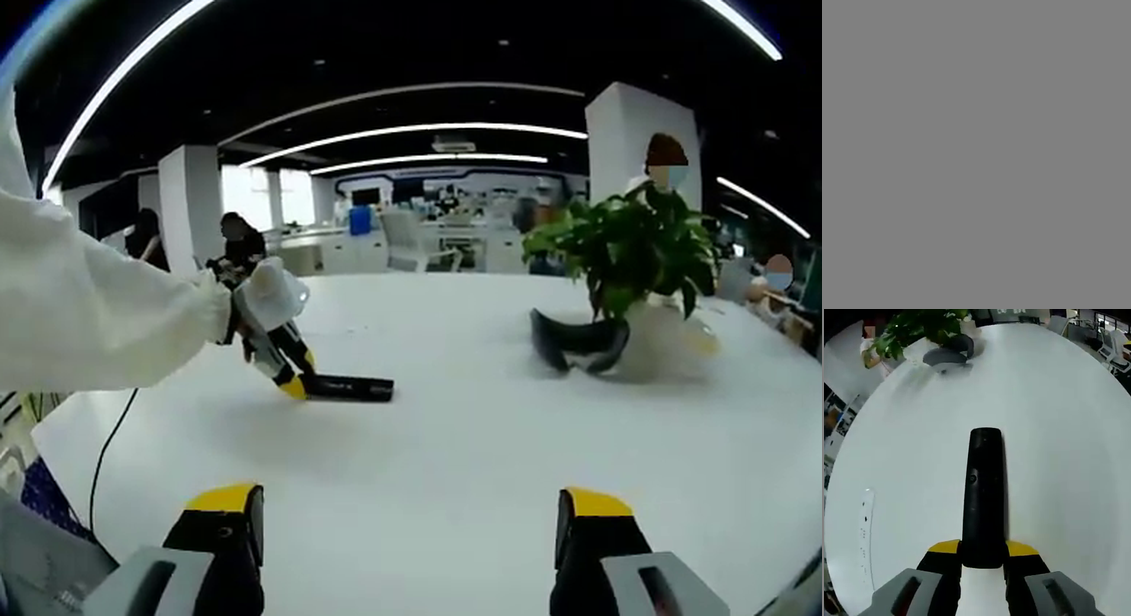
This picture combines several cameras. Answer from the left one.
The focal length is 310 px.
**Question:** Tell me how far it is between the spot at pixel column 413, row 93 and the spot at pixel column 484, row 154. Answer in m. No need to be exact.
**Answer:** Around 1.9 m

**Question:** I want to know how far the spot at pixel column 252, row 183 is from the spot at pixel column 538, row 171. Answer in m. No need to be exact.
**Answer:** Around 4.7 m

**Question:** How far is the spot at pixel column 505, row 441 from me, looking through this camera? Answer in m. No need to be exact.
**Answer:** Around 0.3 m

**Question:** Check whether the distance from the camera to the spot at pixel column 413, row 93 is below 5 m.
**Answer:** Yes

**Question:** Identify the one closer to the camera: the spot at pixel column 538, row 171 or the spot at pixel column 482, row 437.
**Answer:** The spot at pixel column 482, row 437

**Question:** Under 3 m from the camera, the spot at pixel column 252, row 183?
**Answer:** No

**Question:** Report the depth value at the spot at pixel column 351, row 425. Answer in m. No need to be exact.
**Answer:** Around 0.4 m

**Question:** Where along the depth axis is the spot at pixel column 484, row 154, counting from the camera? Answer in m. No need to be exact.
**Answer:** Around 4.7 m

